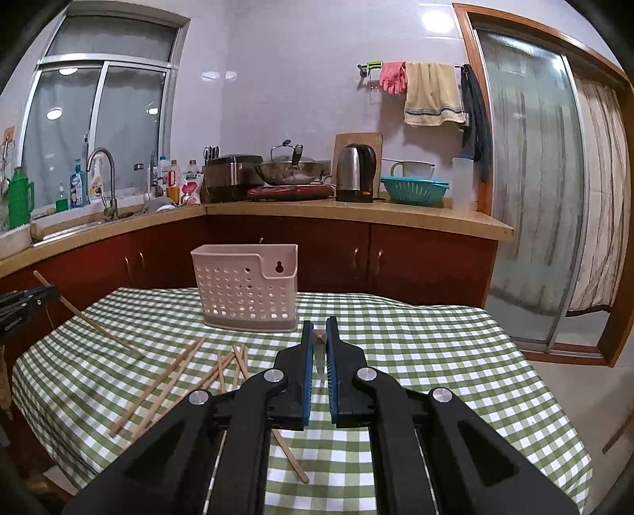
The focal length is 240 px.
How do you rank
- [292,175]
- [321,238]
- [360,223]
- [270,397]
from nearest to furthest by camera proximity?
1. [270,397]
2. [360,223]
3. [321,238]
4. [292,175]

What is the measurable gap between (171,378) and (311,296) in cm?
37.6

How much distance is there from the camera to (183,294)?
56.6 centimetres

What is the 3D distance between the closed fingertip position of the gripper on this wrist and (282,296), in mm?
284

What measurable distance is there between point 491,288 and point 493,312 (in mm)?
175

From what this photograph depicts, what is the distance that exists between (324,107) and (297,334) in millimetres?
1287

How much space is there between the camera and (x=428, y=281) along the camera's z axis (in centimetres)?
65.5

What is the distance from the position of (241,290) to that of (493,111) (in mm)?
1401

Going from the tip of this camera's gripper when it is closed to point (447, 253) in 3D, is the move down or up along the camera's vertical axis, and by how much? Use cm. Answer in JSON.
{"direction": "up", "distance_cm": 7.4}

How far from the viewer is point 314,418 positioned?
0.248m

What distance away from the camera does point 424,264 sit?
0.647 meters

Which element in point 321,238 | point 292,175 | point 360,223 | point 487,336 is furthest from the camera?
point 292,175

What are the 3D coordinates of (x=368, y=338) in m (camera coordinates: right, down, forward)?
(0.087, 0.126, 0.407)

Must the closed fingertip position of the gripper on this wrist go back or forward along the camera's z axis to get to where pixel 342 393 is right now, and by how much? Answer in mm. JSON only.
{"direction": "back", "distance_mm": 62}

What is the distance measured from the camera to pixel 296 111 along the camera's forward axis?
1.262 metres

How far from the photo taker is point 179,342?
14.75 inches

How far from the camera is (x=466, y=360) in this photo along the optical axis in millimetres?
327

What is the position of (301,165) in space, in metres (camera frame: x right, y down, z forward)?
(-0.073, -0.424, 0.955)

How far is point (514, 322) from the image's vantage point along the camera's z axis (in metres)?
1.200

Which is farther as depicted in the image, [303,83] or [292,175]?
[303,83]

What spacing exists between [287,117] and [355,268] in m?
1.127

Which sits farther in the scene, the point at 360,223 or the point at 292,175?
the point at 292,175

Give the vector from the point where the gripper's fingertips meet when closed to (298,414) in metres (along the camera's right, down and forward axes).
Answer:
(-0.007, 0.006, -0.069)

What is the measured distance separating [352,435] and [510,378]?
0.881 ft

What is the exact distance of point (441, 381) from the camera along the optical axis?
0.956 ft

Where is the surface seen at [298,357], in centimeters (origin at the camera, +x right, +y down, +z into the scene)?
(-0.7, 3.3, 8.4)

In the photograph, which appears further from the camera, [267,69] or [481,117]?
[267,69]
